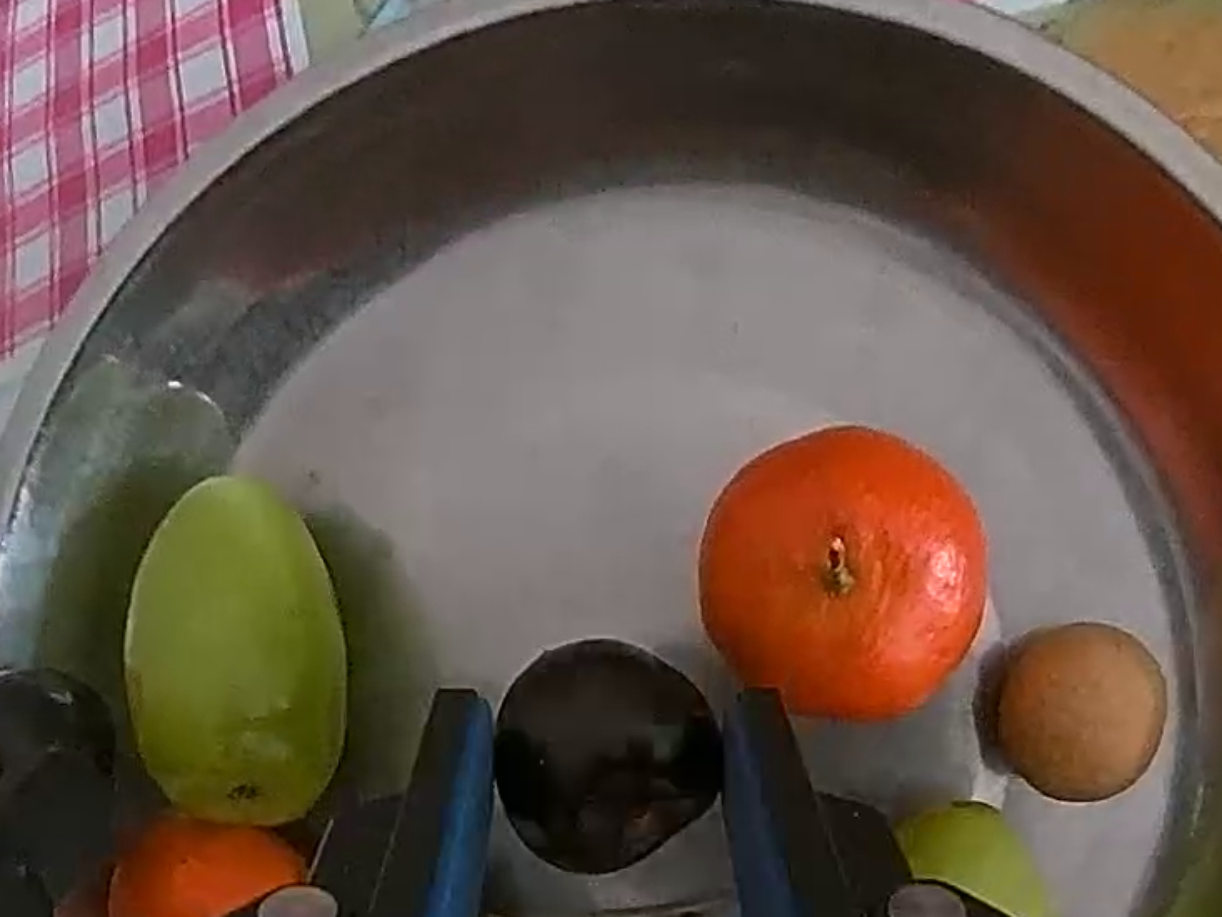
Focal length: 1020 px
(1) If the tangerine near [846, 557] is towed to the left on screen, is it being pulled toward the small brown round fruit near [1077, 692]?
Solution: no
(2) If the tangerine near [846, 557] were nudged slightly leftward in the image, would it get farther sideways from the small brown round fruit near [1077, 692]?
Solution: yes
